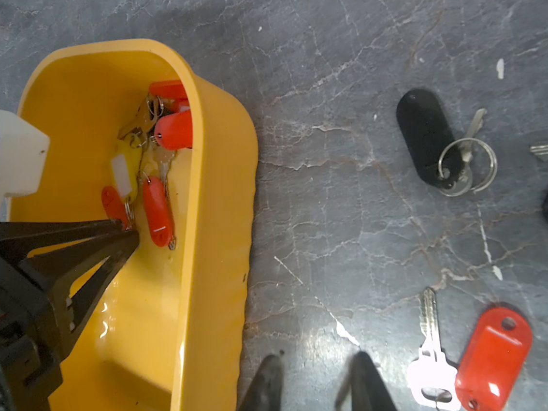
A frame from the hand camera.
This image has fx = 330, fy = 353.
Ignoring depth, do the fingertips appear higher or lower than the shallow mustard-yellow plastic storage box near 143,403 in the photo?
higher

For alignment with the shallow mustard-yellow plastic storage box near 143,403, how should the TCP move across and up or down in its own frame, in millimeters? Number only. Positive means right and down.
-130, 163

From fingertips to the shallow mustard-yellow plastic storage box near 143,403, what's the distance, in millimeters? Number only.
224

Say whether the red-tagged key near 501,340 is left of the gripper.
no

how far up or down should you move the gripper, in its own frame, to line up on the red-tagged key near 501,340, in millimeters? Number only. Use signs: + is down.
42

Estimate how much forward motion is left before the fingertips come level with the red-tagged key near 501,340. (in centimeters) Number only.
4.0

